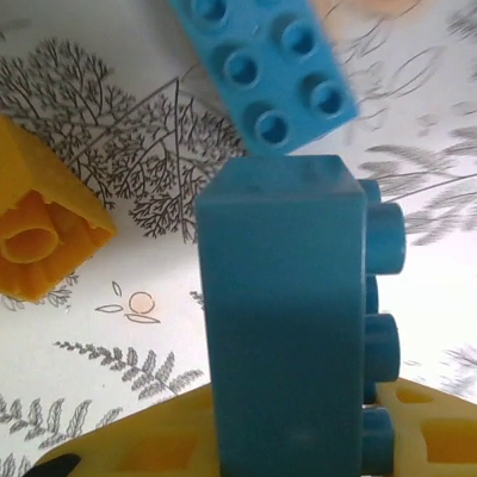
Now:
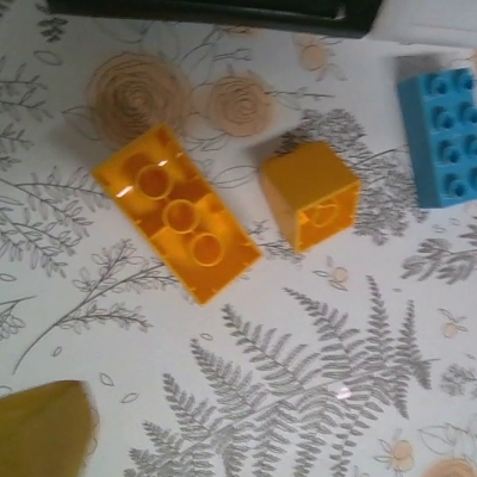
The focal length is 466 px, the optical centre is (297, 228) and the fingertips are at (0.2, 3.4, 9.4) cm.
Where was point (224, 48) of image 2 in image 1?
out of view
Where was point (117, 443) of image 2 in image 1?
out of view
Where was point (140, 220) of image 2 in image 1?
out of view
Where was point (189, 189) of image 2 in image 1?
out of view
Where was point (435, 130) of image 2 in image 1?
[199, 30]
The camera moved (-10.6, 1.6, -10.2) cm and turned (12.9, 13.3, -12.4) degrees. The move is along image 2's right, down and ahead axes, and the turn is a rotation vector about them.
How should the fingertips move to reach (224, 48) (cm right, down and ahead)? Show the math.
In image 1: out of view, so can't triangulate
Estimated depth ≈ 19.9 cm
Right of the camera = (x - centre x) × depth / focal length = (224 - 297) × 19.9 / 466 = -3.1 cm
Down from the camera = (y - centre y) × depth / focal length = (48 - 228) × 19.9 / 466 = -7.7 cm
Offset = (right, down, depth) - fingertips = (-3.1, -7.7, 19.9) - (0.2, 3.4, 9.4) = (-3.3, -11.1, 10.5) cm
If I closed now, would that point be between the fingertips? no
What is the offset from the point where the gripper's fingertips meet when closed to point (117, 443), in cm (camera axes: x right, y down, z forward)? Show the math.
In image 1: out of view, so can't triangulate
Estimated depth ≈ 18.9 cm
Right of the camera = (x - centre x) × depth / focal length = (117 - 297) × 18.9 / 466 = -7.3 cm
Down from the camera = (y - centre y) × depth / focal length = (443 - 228) × 18.9 / 466 = 8.7 cm
Offset = (right, down, depth) - fingertips = (-7.3, 8.7, 18.9) - (0.2, 3.4, 9.4) = (-7.5, 5.3, 9.5) cm
If I closed now, would that point be between the fingertips? no
